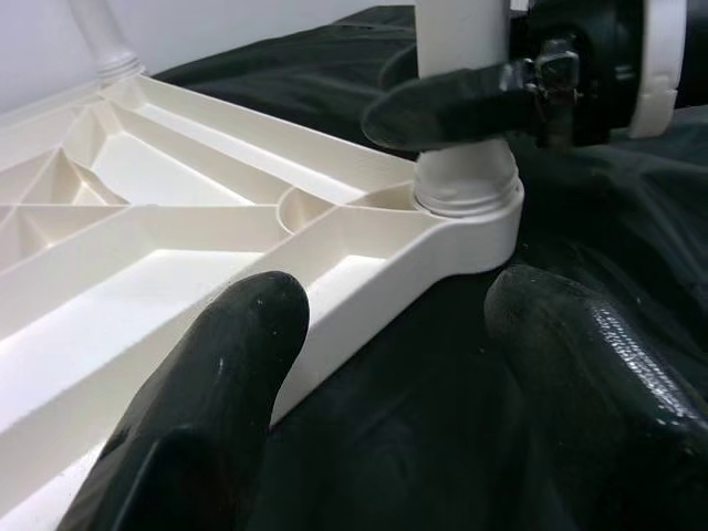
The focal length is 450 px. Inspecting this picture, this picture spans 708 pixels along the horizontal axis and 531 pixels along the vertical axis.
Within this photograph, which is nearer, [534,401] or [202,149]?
[534,401]

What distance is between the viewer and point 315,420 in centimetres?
16.8

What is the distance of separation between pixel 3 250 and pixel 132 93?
0.257 m

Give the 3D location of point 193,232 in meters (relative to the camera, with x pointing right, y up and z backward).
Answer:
(-0.093, 0.019, -0.254)

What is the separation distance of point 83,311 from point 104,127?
9.89 inches

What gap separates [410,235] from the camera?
206 mm

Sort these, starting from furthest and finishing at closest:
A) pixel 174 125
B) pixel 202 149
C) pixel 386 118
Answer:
pixel 174 125 > pixel 202 149 > pixel 386 118

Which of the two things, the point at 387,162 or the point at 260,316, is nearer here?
the point at 260,316

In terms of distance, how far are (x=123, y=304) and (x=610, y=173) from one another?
0.884ft

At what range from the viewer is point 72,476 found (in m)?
0.150

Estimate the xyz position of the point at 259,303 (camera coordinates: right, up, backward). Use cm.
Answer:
(-1.8, -0.7, -8.4)

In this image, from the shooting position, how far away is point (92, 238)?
244 mm

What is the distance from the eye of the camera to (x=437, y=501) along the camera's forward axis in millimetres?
139

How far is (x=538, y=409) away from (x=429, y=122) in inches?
4.45

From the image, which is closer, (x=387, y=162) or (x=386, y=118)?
(x=386, y=118)

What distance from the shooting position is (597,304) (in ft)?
0.230

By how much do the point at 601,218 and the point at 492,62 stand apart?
0.105 m

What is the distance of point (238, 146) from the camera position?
1.122ft

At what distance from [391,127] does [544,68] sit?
2.25 inches

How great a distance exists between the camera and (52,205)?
0.268m

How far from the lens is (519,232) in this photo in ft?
0.746

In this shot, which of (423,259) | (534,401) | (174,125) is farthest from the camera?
(174,125)

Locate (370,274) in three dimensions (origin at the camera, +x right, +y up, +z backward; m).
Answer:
(0.005, -0.003, -0.178)
